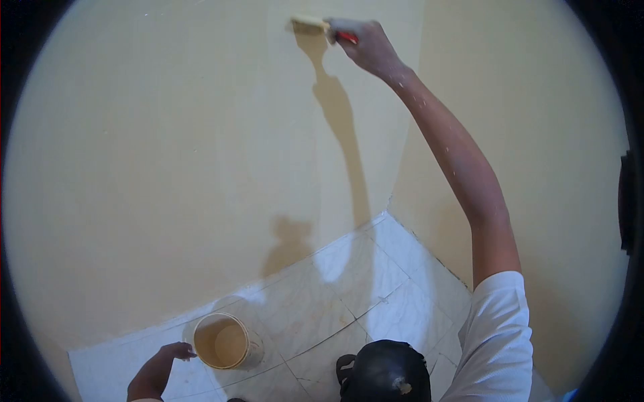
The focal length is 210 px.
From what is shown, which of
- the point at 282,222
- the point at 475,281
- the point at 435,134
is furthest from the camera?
the point at 282,222

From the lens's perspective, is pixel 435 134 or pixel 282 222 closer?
pixel 435 134

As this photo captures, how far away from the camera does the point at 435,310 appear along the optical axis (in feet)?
2.16

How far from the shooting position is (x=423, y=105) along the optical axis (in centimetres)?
24.2

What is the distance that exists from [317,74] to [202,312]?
884mm

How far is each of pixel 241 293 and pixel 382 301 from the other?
0.55m

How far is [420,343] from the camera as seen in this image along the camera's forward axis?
1.836ft

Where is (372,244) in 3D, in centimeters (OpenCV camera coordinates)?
(23.6, 19.0, 90.0)

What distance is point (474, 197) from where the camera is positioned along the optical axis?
0.22 m

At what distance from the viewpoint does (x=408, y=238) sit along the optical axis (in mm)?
912

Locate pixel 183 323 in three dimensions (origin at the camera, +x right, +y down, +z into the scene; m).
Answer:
(-0.553, 0.491, 0.593)

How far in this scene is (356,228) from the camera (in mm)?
934

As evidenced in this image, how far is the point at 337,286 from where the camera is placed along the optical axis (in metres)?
0.74

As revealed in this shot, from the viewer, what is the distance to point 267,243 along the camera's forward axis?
675 millimetres

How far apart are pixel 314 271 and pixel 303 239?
5.74 inches

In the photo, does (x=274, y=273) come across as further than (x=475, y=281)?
Yes

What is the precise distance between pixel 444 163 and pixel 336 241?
2.303 ft

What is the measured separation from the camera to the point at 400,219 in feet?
3.17

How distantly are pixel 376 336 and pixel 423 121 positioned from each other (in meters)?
0.68

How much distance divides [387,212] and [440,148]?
0.79 m

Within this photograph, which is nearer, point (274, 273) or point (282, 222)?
point (282, 222)

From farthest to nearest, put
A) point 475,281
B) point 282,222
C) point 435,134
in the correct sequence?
point 282,222, point 435,134, point 475,281

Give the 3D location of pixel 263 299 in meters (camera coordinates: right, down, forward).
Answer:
(-0.212, 0.367, 0.700)
